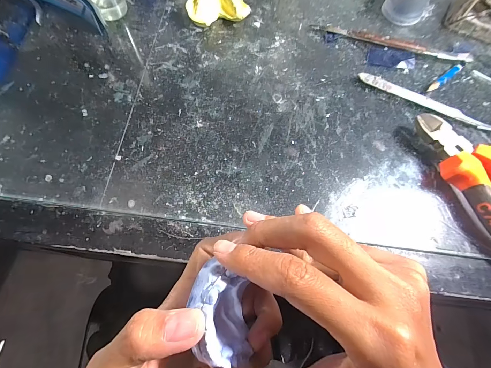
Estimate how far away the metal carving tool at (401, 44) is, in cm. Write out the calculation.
Opposite edges: (312, 25), (472, 60)
True span across the view ≈ 17.8 cm
Apparent span = √((472 - 312)² + (60 - 25)²) = 164 px
Focal length ≈ 270 px
Depth = focal length · true span / apparent span = 270 · 17.8 / 164 = 29.3 cm
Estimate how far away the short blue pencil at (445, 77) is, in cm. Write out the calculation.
Opposite edges: (426, 91), (463, 64)
True span across the view ≈ 4.7 cm
Apparent span = √((463 - 426)² + (91 - 64)²) = 46 px
Depth = focal length · true span / apparent span = 270 · 4.7 / 46 = 27.6 cm
